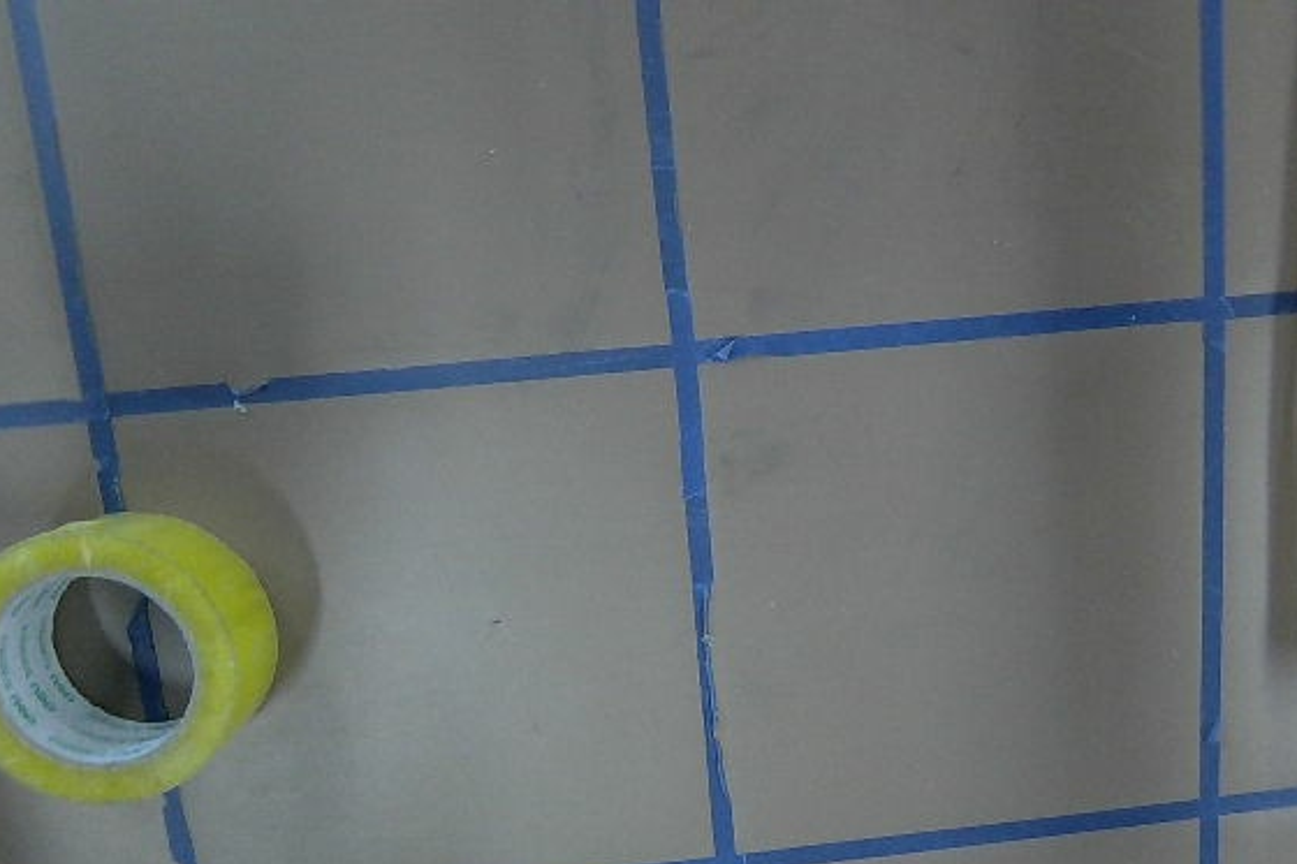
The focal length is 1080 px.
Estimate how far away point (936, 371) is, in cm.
47.1
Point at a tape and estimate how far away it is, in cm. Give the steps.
Position in the image: (56, 742)
Endpoints: (135, 515), (135, 797)
Size in the image = 797 - 515 = 282 px
Physical size ~ 11.3 cm
Depth = focal length * physical size / size in the image = 1080 * 11.3 / 282 = 43.3 cm
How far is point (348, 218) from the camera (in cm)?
43.8
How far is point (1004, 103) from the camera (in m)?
0.45
